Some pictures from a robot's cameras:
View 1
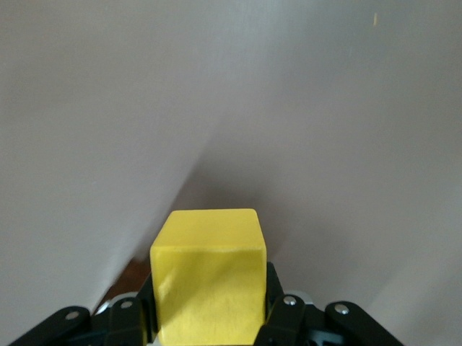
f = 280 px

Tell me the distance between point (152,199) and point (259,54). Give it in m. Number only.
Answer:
0.24
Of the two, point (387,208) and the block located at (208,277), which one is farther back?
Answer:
point (387,208)
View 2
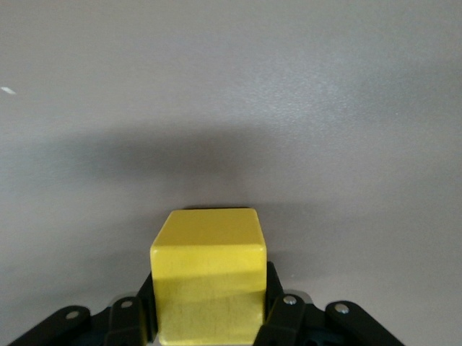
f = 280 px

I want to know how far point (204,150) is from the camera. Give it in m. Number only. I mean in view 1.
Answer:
0.38
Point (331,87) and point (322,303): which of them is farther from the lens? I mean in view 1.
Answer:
point (322,303)
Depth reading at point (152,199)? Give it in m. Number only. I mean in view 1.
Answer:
0.39
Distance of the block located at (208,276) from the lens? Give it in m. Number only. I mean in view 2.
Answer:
0.12
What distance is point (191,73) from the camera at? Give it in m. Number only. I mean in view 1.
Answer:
0.35
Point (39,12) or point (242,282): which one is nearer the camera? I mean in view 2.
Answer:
point (242,282)
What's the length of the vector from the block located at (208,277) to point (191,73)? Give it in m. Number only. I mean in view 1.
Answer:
0.29
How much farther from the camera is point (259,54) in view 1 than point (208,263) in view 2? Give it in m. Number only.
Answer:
0.23
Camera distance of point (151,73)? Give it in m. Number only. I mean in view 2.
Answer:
0.15
